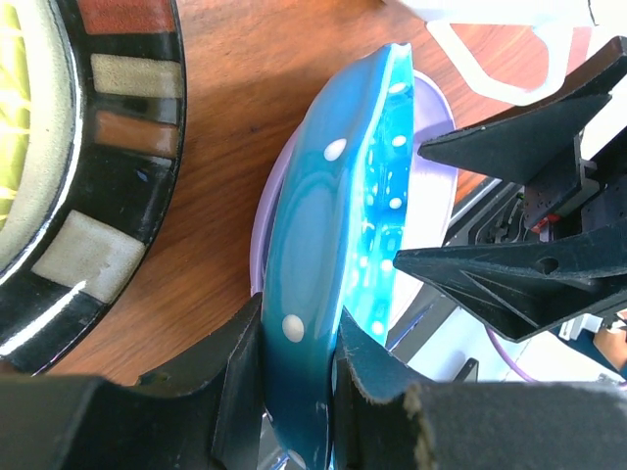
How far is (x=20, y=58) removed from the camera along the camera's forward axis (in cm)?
9.1

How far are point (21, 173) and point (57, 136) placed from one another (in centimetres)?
2.9

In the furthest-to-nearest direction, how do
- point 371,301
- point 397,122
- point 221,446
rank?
point 371,301 > point 397,122 > point 221,446

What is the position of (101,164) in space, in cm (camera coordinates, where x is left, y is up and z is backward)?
(7.5, 2.5, -13.0)

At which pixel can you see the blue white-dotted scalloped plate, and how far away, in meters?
(333,245), 0.097 meters

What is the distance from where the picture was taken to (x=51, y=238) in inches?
5.01

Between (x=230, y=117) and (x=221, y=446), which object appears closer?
(x=221, y=446)

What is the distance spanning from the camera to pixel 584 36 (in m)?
0.51

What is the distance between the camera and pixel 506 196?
47.8 centimetres

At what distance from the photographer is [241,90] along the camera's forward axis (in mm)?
178

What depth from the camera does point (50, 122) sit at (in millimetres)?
119

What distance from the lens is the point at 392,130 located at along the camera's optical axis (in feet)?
0.67

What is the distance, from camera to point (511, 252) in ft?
0.58

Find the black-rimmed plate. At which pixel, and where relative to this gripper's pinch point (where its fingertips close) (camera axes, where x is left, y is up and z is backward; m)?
[70, 245], offset (0.078, 0.022, 0.018)

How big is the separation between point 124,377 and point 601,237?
0.721ft

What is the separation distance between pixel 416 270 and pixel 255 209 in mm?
96

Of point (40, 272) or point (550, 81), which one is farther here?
point (550, 81)

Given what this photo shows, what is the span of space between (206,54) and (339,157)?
0.321 feet

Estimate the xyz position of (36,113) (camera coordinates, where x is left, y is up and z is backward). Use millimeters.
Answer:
(88, 39, -117)

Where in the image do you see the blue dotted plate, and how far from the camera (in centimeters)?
(313, 225), 10.1 centimeters
